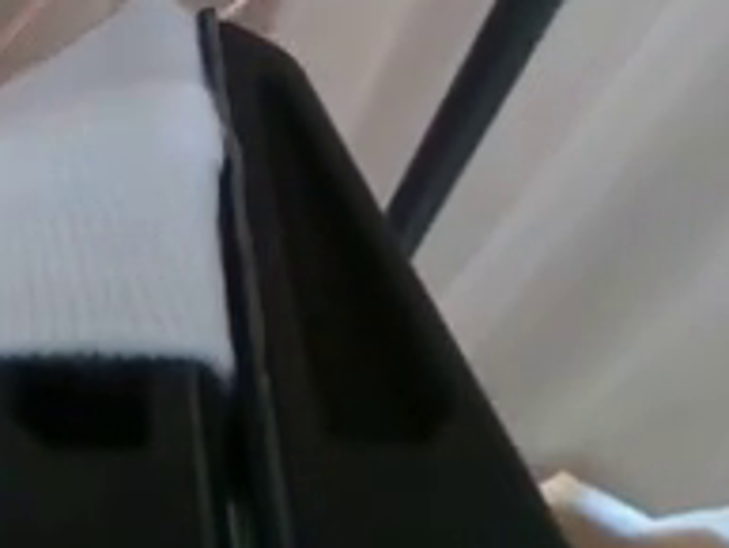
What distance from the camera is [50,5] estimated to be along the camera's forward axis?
0.80 m

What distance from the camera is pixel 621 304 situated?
108.7cm

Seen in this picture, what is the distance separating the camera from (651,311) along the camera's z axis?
1087 millimetres

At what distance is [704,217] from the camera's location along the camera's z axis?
0.98m

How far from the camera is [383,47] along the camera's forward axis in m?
0.88

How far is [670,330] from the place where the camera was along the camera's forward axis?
1.11 metres

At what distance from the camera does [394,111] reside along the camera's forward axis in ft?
3.06

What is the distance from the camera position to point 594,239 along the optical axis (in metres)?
1.02

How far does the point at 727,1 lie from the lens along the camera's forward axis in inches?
30.88
